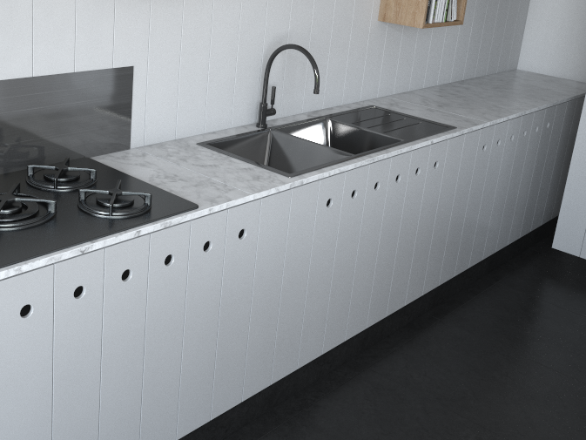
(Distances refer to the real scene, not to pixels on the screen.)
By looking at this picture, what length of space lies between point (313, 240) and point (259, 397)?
593mm

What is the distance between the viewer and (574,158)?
4.16 meters

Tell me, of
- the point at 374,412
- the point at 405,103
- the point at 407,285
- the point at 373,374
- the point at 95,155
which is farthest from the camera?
the point at 405,103

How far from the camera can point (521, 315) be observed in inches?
149

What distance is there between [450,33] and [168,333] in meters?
2.71

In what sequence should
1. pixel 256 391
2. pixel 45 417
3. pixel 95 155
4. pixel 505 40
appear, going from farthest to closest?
pixel 505 40 > pixel 256 391 > pixel 95 155 > pixel 45 417

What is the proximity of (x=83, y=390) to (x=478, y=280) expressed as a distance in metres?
2.54

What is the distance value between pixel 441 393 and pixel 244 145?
1.24 meters

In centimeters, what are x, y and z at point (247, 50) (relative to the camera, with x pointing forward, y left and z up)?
(300, 18, 67)

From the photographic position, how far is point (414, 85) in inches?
163

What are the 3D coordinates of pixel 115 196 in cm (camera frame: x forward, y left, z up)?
(212, 50, 7)

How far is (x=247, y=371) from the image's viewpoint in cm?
267

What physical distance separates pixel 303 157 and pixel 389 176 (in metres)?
0.35

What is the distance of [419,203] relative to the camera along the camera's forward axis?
3.30m

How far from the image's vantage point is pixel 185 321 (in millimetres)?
2319

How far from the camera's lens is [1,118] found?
2241mm

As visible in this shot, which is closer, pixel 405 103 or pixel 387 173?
pixel 387 173

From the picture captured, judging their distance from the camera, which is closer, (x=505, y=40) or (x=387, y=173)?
(x=387, y=173)

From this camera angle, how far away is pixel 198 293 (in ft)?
7.63

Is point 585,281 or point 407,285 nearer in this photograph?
point 407,285

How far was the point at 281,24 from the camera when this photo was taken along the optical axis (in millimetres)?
3111

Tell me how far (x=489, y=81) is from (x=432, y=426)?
7.88ft

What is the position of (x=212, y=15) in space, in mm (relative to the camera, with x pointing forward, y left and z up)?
(2790, 298, 758)
